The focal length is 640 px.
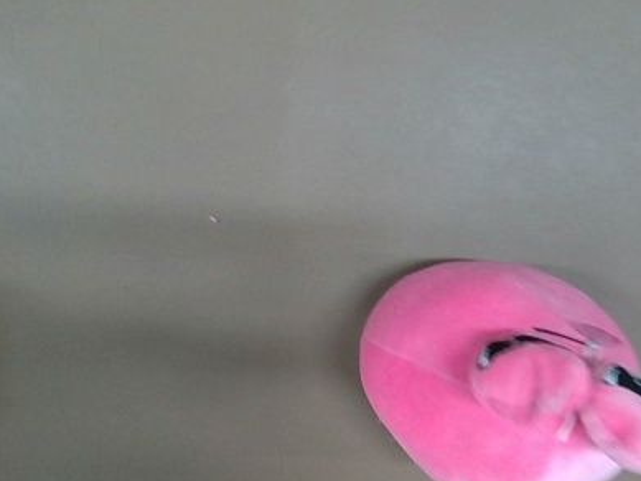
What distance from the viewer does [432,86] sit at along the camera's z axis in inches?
17.70

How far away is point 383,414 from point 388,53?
246 mm

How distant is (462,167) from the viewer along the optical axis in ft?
1.487

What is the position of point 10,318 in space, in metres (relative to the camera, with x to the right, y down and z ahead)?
(-0.230, 0.060, 0.502)

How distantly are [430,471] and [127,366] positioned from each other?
248 mm

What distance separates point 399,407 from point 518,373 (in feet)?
0.341

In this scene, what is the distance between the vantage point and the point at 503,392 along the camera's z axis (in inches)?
11.35

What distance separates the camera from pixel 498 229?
455mm

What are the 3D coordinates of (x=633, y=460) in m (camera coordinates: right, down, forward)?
(0.154, 0.108, 0.291)

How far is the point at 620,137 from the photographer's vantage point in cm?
43.8

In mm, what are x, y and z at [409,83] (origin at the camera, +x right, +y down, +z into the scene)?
(63, -110, 451)

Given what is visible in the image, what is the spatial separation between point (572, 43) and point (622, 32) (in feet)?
0.115

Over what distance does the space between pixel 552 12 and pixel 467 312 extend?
0.229m

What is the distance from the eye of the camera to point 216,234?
0.478 meters

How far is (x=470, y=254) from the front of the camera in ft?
1.508

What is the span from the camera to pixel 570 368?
28.3cm

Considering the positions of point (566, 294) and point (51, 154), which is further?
point (51, 154)

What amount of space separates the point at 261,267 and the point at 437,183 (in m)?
0.142

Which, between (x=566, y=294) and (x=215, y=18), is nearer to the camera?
(x=566, y=294)

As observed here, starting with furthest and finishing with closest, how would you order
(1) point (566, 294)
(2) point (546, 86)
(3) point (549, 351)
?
(2) point (546, 86)
(1) point (566, 294)
(3) point (549, 351)

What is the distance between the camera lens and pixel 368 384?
1.312 feet

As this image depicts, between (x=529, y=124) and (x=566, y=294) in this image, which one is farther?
(x=529, y=124)

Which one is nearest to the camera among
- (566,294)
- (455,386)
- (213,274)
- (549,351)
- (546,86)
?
(549,351)
